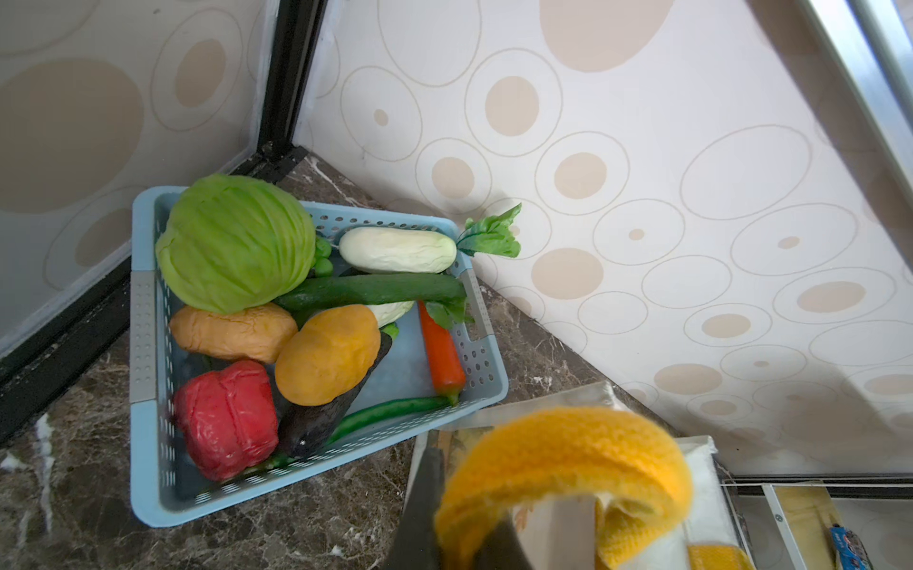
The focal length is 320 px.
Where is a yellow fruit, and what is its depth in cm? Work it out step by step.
Location: (328, 357)
Opposite edges: (302, 328), (357, 383)
Apparent span = √((357 - 302)² + (383 - 328)²) = 78 px
True span ≈ 6.0 cm
Depth = focal length × true span / apparent span = 320 × 6.0 / 78 = 24.6 cm
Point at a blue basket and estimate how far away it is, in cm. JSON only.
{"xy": [163, 495], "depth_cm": 17.7}
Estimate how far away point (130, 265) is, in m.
0.302
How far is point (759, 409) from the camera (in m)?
0.599
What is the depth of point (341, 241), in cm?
32.5
